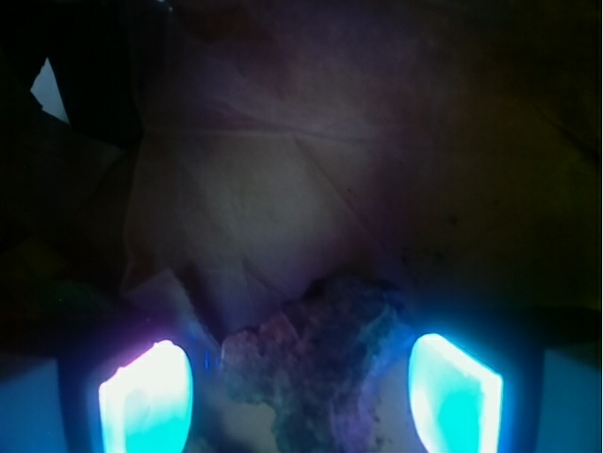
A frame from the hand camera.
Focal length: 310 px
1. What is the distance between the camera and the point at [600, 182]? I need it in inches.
3.4 in
